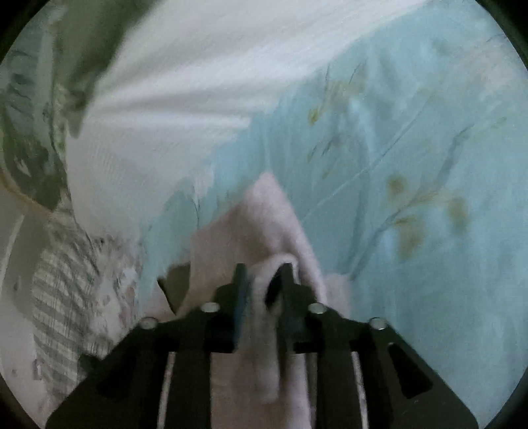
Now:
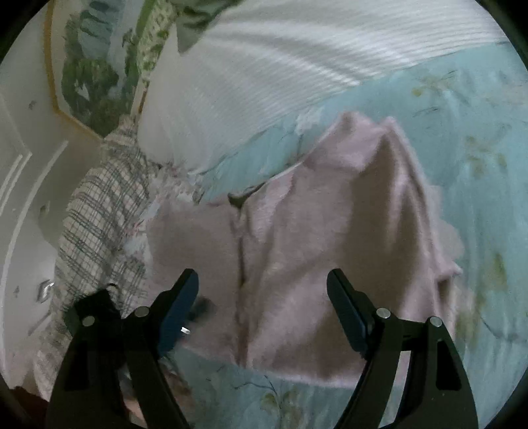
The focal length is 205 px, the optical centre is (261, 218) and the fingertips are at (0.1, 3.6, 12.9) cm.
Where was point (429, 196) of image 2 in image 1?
[327, 296]
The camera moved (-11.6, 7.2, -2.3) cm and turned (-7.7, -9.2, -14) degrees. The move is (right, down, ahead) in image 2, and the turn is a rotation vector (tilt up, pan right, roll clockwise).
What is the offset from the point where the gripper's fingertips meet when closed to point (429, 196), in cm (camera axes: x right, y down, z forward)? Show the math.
Same point in image 1: (327, 296)
Lens distortion: too large to triangulate
Depth by eye ~ 15.9 cm
Right of the camera ~ 17.6 cm
Down from the camera ~ -2.3 cm
From the fingertips = (right, down, depth) - fingertips = (17.6, -2.3, 15.9) - (0.1, 3.6, 12.9) = (17.5, -5.9, 3.0) cm
If I closed now, would that point be between the fingertips? no
